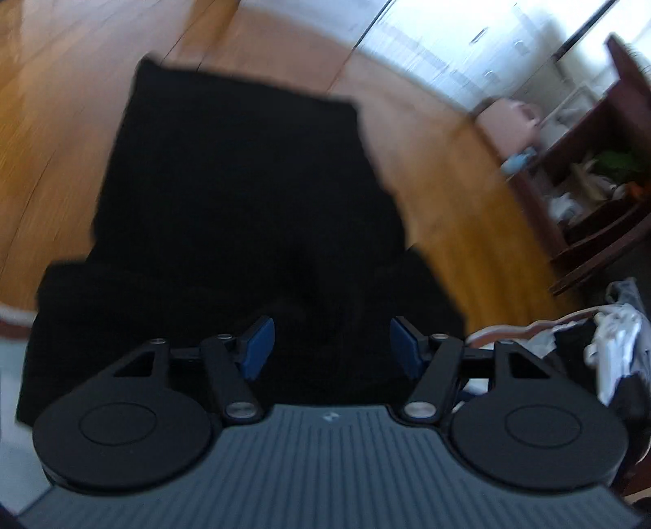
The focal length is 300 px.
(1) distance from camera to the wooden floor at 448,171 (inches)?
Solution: ~26.6 inches
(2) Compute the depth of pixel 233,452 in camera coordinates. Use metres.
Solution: ~0.048 metres
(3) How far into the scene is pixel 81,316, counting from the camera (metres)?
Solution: ~0.169 metres
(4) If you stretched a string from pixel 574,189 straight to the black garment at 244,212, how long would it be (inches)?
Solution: ~45.7 inches
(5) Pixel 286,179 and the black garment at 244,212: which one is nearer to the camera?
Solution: the black garment at 244,212
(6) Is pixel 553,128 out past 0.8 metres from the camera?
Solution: yes
